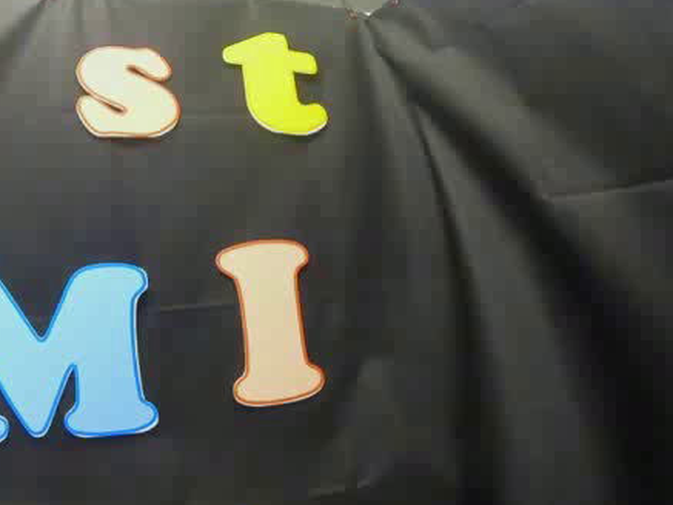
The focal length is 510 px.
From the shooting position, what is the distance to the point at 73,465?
1.955ft

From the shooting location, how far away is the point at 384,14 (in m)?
1.108

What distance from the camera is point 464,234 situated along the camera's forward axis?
96.0 cm

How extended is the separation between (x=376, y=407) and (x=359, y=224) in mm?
382

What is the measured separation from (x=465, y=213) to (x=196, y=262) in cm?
53.9

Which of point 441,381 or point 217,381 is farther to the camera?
point 441,381

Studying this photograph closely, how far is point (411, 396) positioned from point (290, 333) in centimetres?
27.6

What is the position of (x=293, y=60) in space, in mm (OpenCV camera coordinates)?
(-48, -463, 1008)

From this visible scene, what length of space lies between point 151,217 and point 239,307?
0.729 ft

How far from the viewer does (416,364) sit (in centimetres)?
91.7

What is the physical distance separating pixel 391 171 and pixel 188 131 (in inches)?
16.25

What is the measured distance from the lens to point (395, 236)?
0.974m

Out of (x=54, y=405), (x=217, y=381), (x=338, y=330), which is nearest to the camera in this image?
(x=54, y=405)

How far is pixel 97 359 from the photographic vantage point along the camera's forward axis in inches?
26.01

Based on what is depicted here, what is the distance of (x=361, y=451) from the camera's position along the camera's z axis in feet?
2.758

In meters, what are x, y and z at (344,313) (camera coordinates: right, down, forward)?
(0.015, 0.122, 0.906)

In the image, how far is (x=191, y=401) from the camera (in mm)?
724

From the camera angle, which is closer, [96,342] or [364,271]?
[96,342]

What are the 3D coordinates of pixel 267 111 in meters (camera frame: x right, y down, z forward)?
(-0.112, -0.310, 0.938)

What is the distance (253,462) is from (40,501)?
1.172 feet

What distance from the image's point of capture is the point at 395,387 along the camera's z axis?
2.943 feet

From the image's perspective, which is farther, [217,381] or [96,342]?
[217,381]

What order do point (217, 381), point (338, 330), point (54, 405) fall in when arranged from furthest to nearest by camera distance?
1. point (338, 330)
2. point (217, 381)
3. point (54, 405)
